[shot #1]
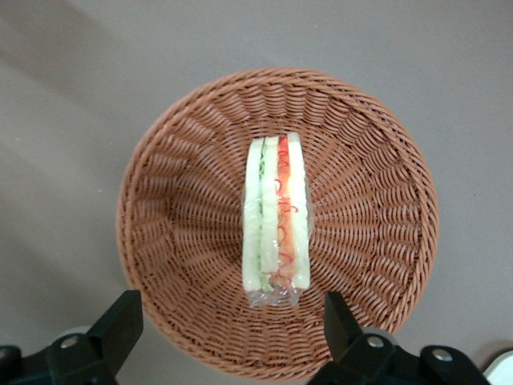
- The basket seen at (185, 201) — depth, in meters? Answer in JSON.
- {"estimate_m": 0.325}
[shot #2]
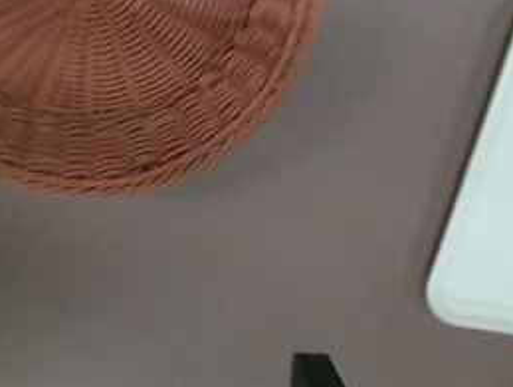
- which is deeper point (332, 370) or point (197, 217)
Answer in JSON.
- {"estimate": "point (197, 217)"}
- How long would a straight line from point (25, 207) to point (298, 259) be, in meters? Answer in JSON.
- {"estimate_m": 0.212}
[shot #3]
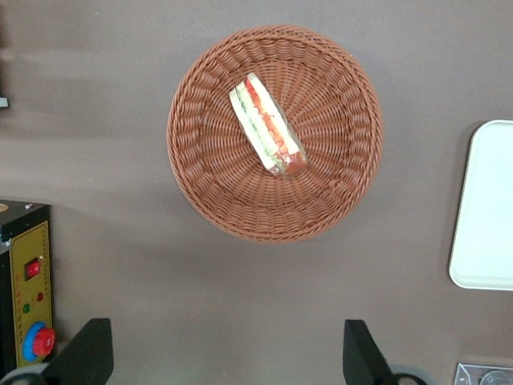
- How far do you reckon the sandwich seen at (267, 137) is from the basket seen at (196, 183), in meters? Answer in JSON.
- {"estimate_m": 0.144}
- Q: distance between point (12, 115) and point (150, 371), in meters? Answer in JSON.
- {"estimate_m": 0.476}
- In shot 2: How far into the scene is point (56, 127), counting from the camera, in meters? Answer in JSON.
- {"estimate_m": 0.518}
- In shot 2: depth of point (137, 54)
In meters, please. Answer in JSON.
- {"estimate_m": 0.512}
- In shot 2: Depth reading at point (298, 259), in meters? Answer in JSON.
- {"estimate_m": 0.610}
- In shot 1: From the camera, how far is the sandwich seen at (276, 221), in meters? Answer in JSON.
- {"estimate_m": 0.233}
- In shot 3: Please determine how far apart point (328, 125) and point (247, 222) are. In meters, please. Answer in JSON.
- {"estimate_m": 0.183}
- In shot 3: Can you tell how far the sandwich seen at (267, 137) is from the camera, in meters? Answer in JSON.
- {"estimate_m": 0.482}
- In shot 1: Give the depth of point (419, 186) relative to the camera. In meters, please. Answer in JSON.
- {"estimate_m": 0.268}
